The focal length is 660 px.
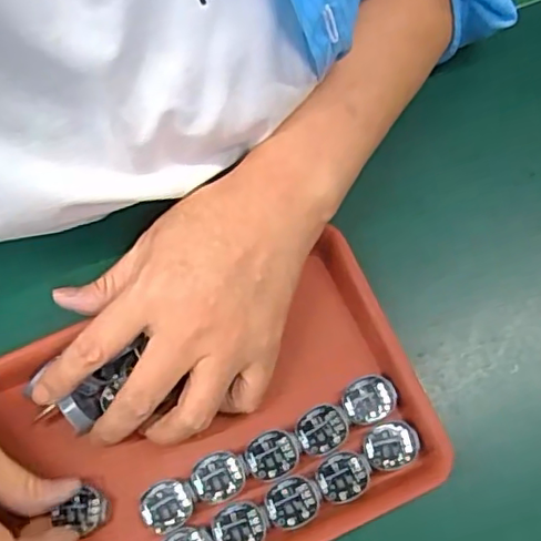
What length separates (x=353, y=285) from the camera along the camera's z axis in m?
0.36

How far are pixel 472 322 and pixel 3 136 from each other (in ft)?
0.84

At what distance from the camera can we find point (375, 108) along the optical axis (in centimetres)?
34.9

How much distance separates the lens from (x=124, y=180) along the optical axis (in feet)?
1.06

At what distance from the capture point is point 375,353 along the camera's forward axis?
0.36m

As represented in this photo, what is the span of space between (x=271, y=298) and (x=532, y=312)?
0.16m

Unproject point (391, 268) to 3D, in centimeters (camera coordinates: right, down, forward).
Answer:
(7.2, -0.1, 38.3)

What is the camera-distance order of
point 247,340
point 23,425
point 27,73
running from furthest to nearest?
point 23,425 > point 247,340 > point 27,73

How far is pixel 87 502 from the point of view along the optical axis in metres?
0.34

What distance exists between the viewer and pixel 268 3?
0.917 feet

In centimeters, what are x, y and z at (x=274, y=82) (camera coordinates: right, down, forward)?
(0.2, -8.5, 30.5)

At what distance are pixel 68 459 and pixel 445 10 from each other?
319mm

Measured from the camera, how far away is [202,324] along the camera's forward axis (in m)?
0.31

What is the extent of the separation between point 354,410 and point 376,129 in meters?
0.15

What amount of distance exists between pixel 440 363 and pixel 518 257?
3.26 inches

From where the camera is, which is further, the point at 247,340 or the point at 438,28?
the point at 438,28

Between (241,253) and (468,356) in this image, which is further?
(468,356)

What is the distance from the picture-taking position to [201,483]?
1.120 feet

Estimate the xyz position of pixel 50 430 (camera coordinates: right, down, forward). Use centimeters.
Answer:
(-11.6, 8.6, 35.6)

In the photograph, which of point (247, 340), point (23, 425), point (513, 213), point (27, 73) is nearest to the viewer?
point (27, 73)

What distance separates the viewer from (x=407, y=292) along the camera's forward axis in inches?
14.88

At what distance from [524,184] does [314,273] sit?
14.4 centimetres
